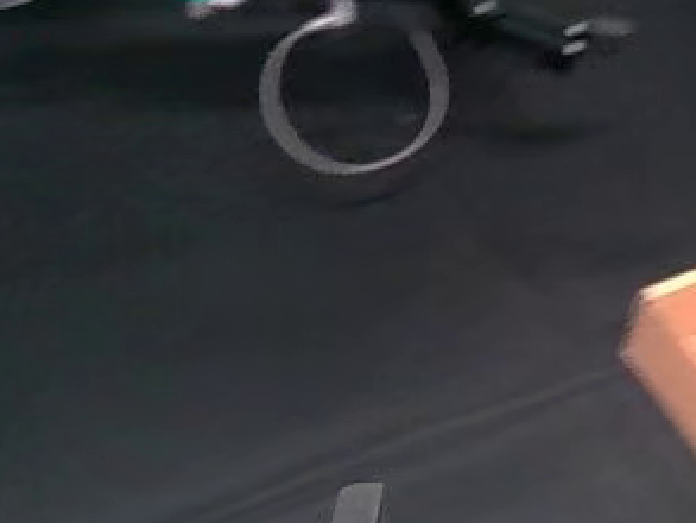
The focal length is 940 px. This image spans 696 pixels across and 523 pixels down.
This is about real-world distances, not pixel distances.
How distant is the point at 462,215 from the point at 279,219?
0.280ft

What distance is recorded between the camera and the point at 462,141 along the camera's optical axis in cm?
48.2

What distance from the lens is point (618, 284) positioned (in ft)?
1.374

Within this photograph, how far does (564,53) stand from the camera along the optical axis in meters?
0.386

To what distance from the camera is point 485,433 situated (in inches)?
14.30

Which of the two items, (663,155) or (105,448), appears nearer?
(105,448)

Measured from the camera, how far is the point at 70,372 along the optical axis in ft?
1.250

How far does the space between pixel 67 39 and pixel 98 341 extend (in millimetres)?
209

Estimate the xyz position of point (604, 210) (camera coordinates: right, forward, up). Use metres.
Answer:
(0.127, 0.451, 0.025)

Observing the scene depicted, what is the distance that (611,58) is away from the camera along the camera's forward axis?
54.3cm

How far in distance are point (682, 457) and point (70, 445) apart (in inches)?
8.96

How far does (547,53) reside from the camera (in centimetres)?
38.9

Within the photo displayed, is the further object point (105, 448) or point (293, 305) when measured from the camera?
point (293, 305)

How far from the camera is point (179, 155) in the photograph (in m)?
0.466

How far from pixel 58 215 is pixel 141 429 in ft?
0.399

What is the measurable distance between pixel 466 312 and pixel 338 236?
71mm

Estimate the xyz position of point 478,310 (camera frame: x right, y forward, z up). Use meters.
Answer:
(0.057, 0.405, -0.021)

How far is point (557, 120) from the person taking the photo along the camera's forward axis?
1.637 feet

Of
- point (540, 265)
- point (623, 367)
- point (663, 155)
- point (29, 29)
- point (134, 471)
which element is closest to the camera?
point (134, 471)

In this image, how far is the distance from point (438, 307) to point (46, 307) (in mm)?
159

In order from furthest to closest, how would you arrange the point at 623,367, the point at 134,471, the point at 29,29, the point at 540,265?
the point at 29,29, the point at 540,265, the point at 623,367, the point at 134,471

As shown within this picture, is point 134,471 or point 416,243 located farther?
point 416,243

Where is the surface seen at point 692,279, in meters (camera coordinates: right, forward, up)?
(0.140, 0.367, -0.008)
